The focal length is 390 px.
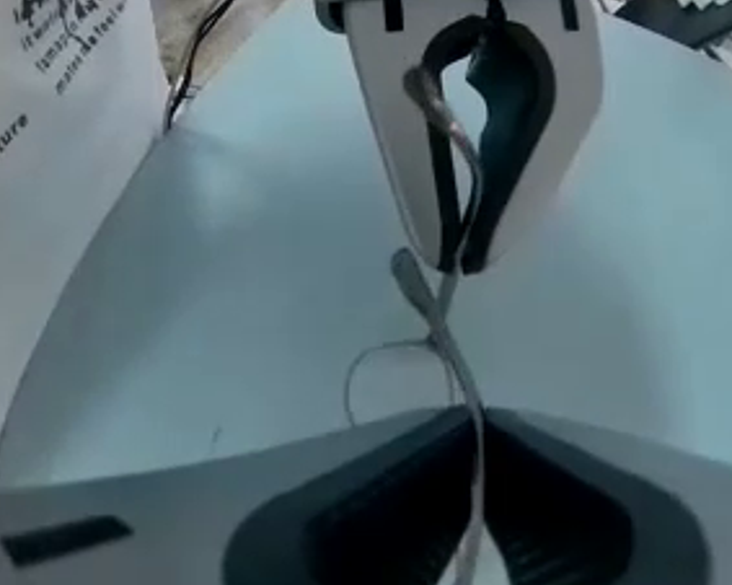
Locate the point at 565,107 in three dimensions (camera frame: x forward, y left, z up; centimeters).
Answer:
(12.4, -7.4, 7.0)

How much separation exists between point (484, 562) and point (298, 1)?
19.76 inches

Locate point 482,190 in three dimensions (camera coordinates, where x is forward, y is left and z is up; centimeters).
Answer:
(14.2, -4.4, 3.9)

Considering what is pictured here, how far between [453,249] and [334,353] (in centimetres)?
10.1

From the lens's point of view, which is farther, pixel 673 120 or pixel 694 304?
pixel 673 120

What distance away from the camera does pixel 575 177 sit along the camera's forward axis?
0.279 m

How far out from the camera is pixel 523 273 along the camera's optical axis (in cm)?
24.2

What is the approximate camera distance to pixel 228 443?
200mm

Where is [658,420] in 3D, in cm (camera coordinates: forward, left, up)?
(19.9, -17.5, -9.0)

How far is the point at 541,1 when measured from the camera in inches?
4.34

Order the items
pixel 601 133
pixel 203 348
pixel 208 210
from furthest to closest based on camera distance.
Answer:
pixel 601 133 → pixel 208 210 → pixel 203 348

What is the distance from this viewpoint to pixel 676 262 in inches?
9.72

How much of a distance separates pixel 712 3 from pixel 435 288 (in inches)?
38.96

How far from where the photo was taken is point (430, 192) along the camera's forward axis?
13.7 cm

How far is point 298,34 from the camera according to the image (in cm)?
33.6

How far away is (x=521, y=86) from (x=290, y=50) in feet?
0.881

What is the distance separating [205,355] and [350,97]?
0.221 meters

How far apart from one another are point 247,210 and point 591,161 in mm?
280

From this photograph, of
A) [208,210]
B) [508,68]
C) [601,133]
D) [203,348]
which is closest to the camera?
[508,68]

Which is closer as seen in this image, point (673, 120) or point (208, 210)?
point (208, 210)

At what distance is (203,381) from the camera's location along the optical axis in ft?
0.694

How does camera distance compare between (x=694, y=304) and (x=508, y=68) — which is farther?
(x=694, y=304)

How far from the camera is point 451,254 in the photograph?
0.482ft
